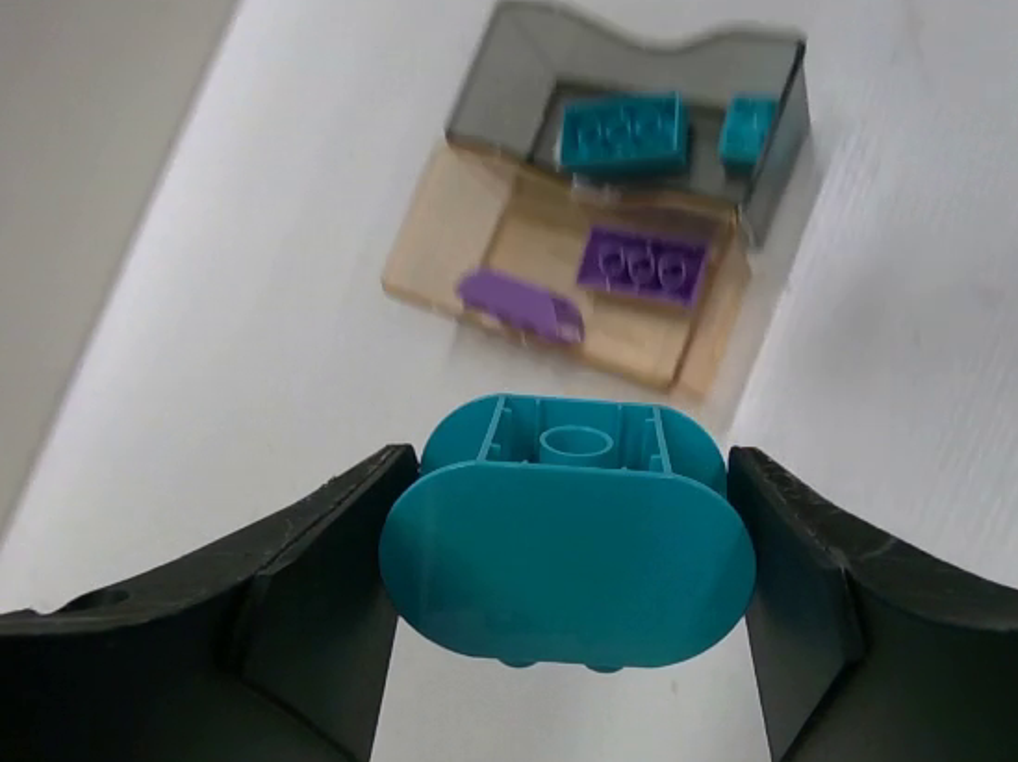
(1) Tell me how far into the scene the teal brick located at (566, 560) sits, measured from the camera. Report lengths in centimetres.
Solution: about 11.3 cm
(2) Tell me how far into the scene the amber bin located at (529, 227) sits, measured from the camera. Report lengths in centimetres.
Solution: about 40.6 cm
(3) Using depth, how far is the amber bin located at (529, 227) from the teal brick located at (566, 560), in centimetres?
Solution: about 31.7 cm
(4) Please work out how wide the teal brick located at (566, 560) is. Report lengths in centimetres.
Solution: about 5.8 cm
